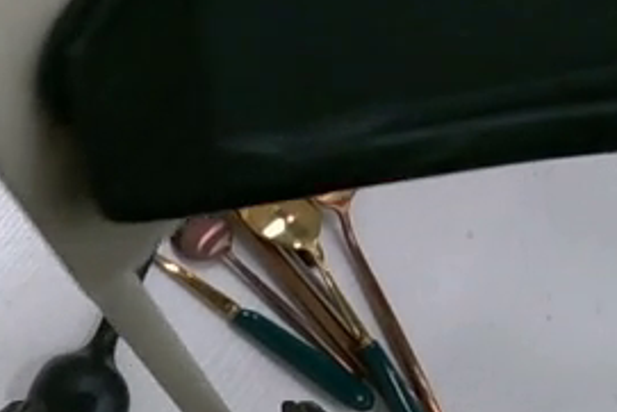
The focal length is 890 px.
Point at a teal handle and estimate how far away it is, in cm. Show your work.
Pixel: (301, 356)
Opposite edges: (237, 315), (372, 405)
Size in the image = sqrt((372 - 237)^2 + (405 - 315)^2) = 162 px
Physical size: about 8.1 cm
Distance from the camera = focal length * physical size / size in the image = 890 * 8.1 / 162 = 44.5 cm
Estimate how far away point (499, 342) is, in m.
0.48
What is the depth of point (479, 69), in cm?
6.3
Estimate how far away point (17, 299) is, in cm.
40.7
